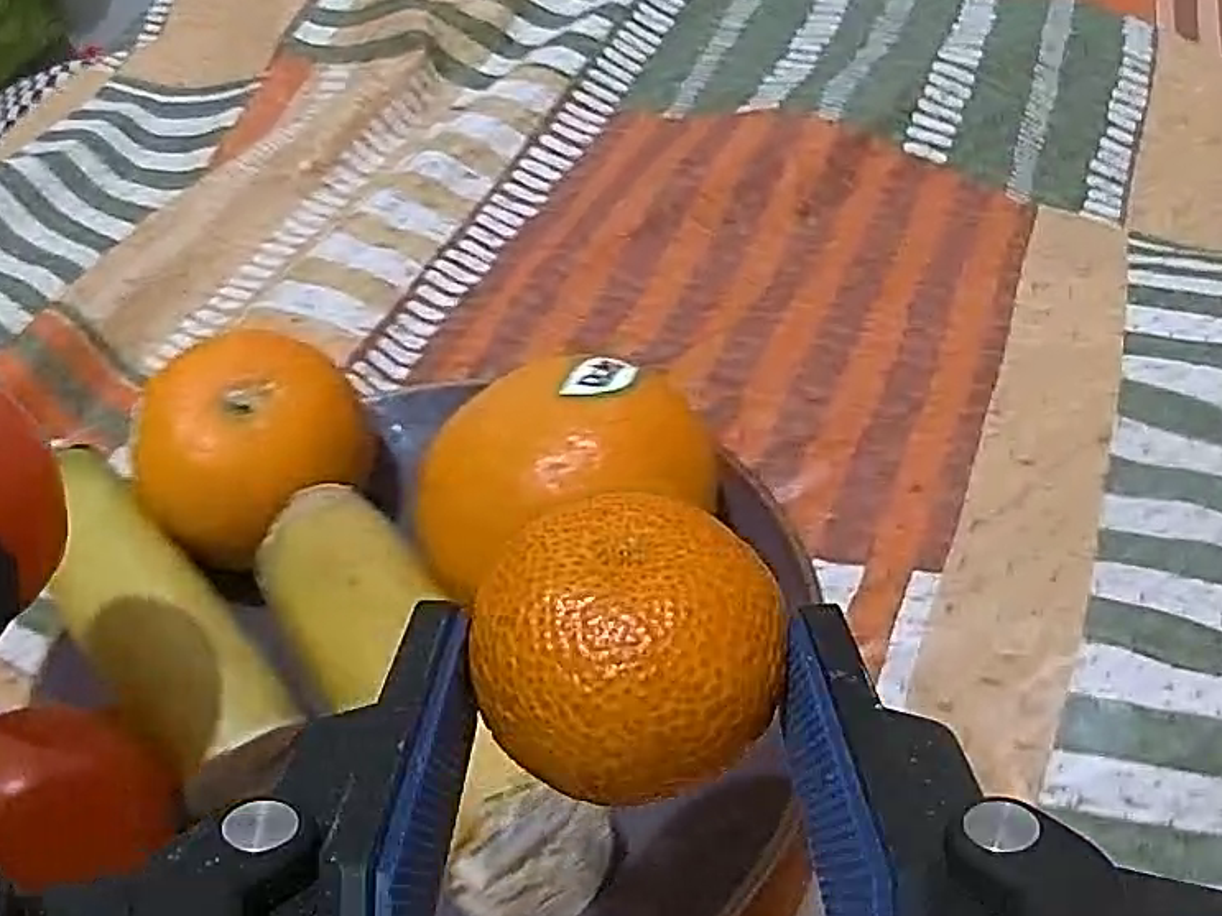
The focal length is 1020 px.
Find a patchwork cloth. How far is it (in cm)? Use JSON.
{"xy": [936, 119], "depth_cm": 35.1}
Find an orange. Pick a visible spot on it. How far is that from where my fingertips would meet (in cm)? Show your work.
Where the fingertips would meet: pixel (626, 670), depth ~ 12.9 cm
Orange: pixel (625, 638), depth ~ 10.3 cm
Ahead = object depth - fingertip depth = 10.3 - 12.9 = -2.6 cm
Right of the fingertips ~ 0.0 cm
Down from the fingertips ~ -1.1 cm
Total distance = sqrt(ahead**2 + right**2 + down**2) = sqrt((-2.6)**2 + 0.0**2 + (-1.1)**2) = 2.8 cm
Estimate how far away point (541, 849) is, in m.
0.166
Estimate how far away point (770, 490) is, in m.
0.246
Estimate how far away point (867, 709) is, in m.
0.093
